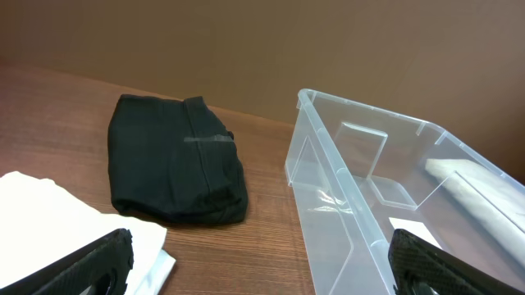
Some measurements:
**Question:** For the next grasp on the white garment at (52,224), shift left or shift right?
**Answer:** Left.

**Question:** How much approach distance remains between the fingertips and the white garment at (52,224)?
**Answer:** 10 centimetres.

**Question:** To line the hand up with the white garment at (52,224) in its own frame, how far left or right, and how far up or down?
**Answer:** Left 18 centimetres, down 9 centimetres.

